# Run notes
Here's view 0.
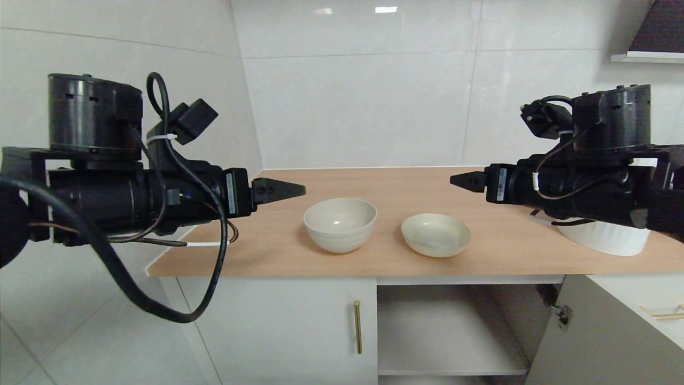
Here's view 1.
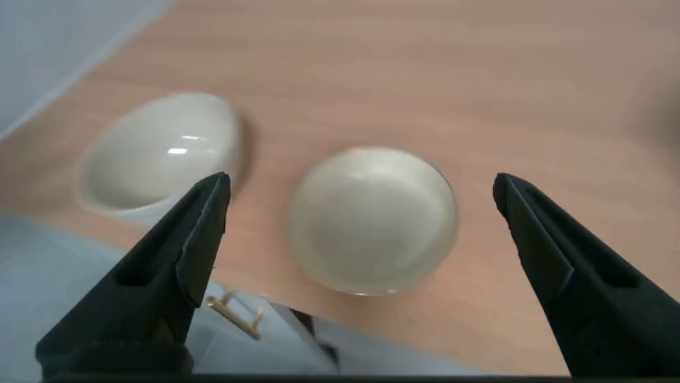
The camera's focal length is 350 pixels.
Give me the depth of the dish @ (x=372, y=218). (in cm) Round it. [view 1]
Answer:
31
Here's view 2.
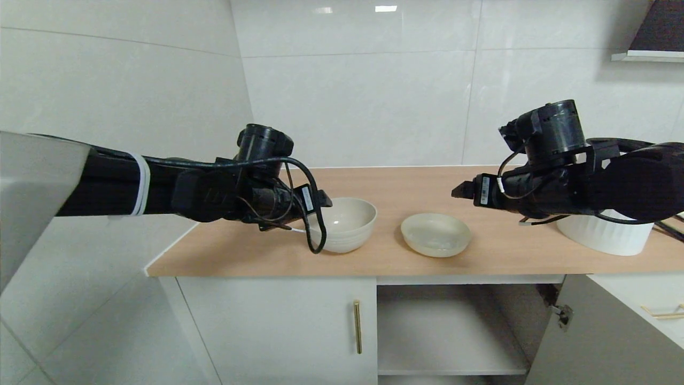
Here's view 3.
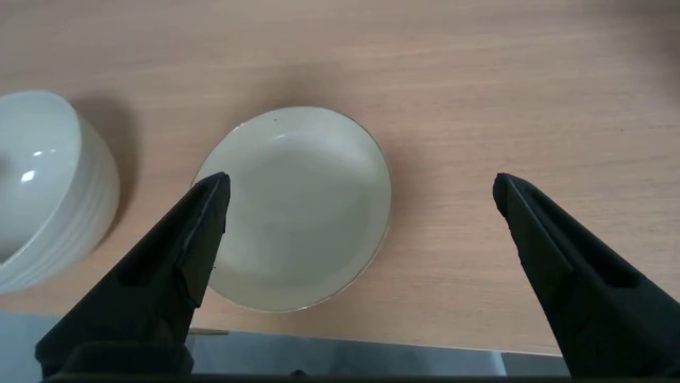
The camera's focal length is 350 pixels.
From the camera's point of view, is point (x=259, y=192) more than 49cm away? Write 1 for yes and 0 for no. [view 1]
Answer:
0
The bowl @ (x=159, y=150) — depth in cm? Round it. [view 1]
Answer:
37
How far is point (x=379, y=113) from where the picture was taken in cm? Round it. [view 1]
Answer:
39
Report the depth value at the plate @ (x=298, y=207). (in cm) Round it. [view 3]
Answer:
25
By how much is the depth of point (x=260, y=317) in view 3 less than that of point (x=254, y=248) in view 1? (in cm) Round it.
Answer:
9
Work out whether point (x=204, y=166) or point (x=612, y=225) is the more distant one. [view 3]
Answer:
point (x=204, y=166)
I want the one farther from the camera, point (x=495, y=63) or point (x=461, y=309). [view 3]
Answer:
point (x=495, y=63)
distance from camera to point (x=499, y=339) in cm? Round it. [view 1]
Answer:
24
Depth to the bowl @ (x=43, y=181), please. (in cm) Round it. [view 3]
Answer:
29
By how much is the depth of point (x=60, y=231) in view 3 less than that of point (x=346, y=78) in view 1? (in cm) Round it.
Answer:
22
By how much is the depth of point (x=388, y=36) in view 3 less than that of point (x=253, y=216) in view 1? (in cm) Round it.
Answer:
5
